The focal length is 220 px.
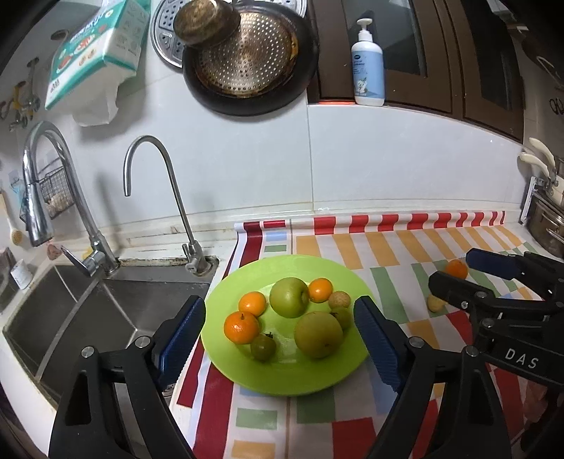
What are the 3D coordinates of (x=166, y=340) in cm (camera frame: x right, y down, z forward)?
(-4.5, 4.0, 7.2)

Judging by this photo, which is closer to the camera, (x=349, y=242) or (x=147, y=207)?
(x=349, y=242)

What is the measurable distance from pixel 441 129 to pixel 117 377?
1.770 ft

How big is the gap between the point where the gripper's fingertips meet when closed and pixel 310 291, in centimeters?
14.4

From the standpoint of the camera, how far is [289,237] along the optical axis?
430 millimetres

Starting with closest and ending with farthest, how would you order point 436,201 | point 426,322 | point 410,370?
point 410,370
point 426,322
point 436,201

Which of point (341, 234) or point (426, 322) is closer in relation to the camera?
point (426, 322)

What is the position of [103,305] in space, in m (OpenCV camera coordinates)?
(-0.369, 0.138, 0.326)

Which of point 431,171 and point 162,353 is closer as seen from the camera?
point 162,353

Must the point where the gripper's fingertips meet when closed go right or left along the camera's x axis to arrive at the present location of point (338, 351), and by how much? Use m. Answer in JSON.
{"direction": "right", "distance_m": 0.064}

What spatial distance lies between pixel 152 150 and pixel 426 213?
0.587 meters

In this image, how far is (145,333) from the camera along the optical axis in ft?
0.902

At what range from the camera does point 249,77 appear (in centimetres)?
25.7

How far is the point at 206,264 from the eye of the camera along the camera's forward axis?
394 mm

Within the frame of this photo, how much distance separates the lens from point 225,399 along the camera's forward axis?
175 millimetres

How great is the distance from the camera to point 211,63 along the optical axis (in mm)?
239

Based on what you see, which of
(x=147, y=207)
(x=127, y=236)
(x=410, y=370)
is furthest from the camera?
(x=127, y=236)

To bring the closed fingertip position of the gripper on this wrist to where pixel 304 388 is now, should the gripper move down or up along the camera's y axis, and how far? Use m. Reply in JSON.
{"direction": "down", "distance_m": 0.104}

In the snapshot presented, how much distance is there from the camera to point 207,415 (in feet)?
0.522

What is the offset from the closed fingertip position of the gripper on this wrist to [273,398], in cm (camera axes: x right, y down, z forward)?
(-0.6, 12.3, 4.4)

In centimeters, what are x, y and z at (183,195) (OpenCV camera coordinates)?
(-20.2, -9.3, 41.6)

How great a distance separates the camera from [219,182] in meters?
0.399

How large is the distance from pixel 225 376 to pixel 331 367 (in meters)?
0.107

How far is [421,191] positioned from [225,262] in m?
0.426

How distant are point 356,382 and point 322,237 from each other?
28.1cm

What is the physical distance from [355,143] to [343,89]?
12.9 cm

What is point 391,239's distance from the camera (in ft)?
1.268
